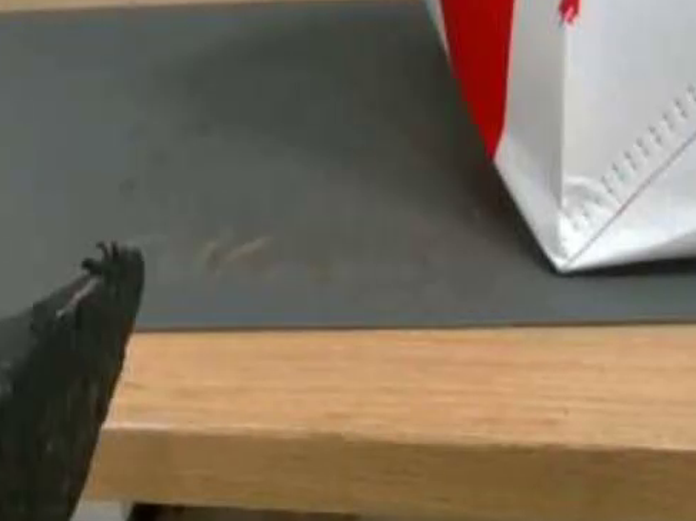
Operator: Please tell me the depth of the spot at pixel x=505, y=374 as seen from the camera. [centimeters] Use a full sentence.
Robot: In this image, the depth of the spot at pixel x=505, y=374 is roughly 23.3 centimeters.
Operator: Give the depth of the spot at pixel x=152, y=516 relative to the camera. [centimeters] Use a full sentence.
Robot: The estimated depth of the spot at pixel x=152, y=516 from the camera is 128.5 centimeters.
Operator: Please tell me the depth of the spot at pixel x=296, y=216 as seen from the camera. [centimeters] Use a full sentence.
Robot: Relative to the camera, the spot at pixel x=296, y=216 sits at a depth of 30.9 centimeters.
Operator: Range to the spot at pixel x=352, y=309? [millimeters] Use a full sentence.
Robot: Seen from the camera, the spot at pixel x=352, y=309 lies at a depth of 258 millimeters.
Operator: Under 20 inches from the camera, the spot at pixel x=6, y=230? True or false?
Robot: True
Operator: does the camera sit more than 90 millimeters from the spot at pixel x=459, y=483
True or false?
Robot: True
